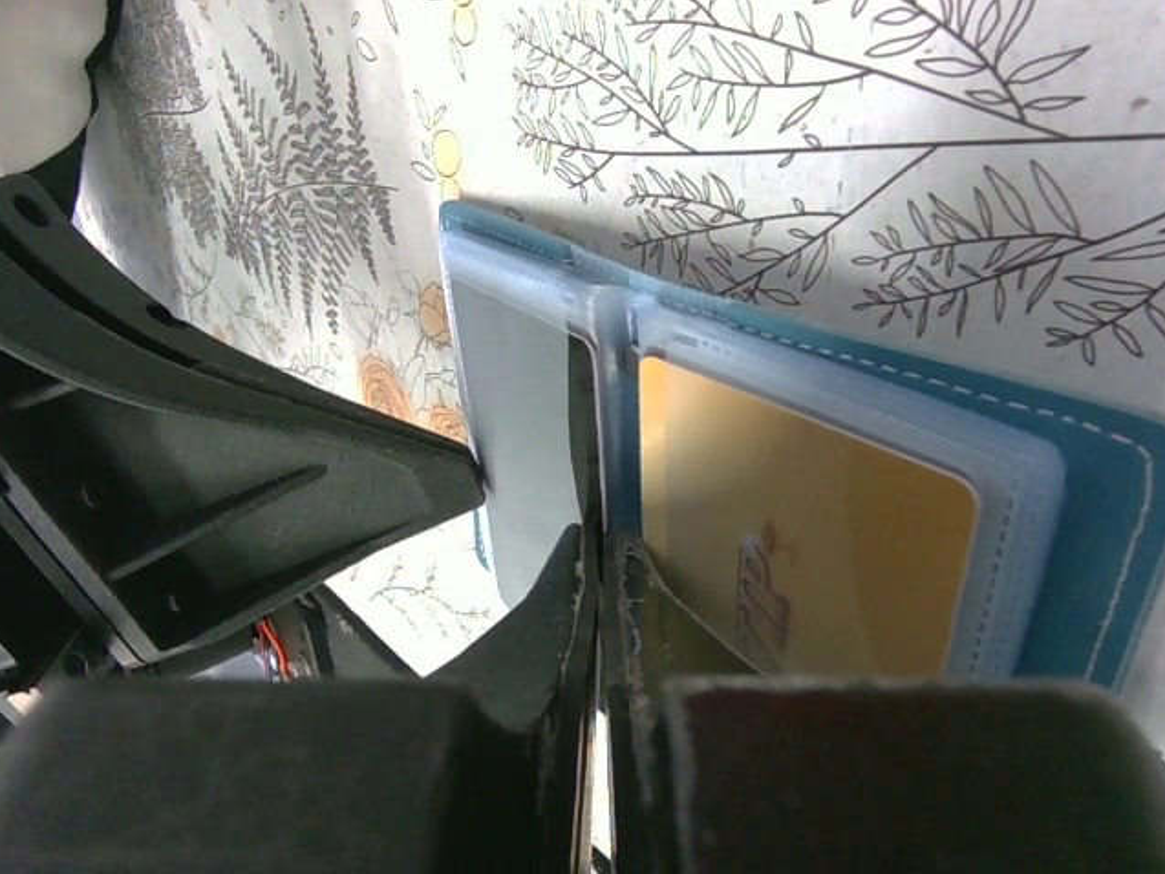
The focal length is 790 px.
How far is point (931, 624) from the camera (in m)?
0.108
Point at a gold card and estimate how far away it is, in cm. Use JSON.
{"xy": [807, 525], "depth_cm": 11.7}
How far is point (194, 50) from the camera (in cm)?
28.9
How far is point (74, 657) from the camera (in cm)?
16.7
